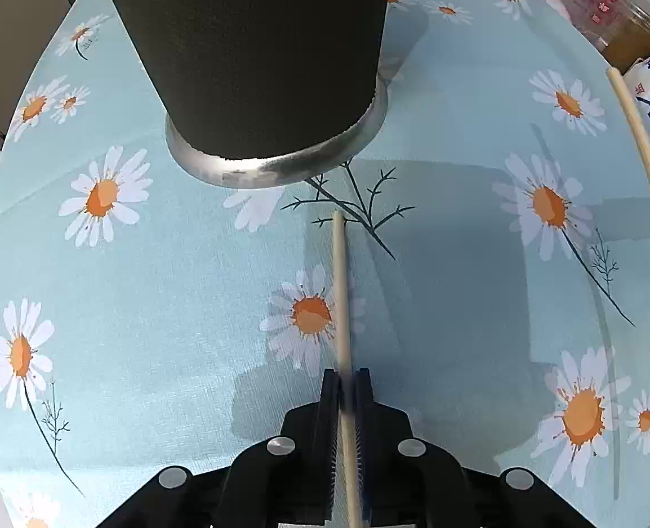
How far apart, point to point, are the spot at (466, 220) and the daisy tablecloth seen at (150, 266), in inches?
6 inches.

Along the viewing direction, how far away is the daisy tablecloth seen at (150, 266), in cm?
14 centimeters.

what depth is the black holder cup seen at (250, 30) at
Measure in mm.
85 millimeters.

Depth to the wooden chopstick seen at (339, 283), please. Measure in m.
0.14 meters.

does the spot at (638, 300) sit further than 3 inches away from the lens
Yes.

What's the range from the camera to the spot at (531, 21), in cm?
20 centimeters.

